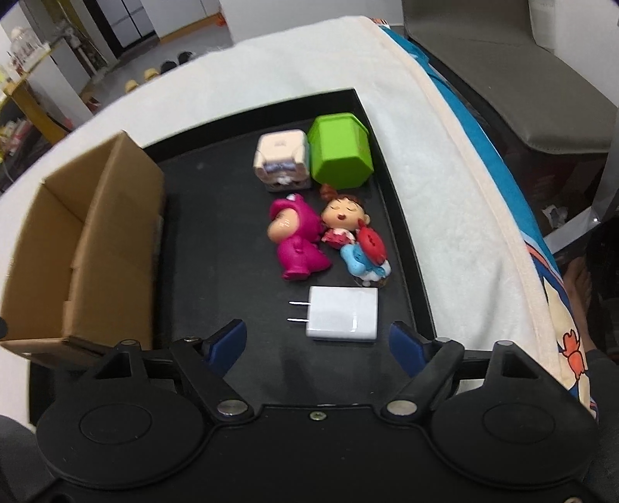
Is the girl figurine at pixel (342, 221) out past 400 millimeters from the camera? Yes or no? No
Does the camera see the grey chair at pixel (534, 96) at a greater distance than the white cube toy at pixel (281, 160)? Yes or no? Yes
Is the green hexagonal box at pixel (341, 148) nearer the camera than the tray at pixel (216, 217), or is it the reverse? green hexagonal box
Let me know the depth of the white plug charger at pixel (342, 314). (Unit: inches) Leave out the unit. 7.0
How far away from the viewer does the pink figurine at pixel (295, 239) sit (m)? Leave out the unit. 0.198
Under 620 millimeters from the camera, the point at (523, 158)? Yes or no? Yes
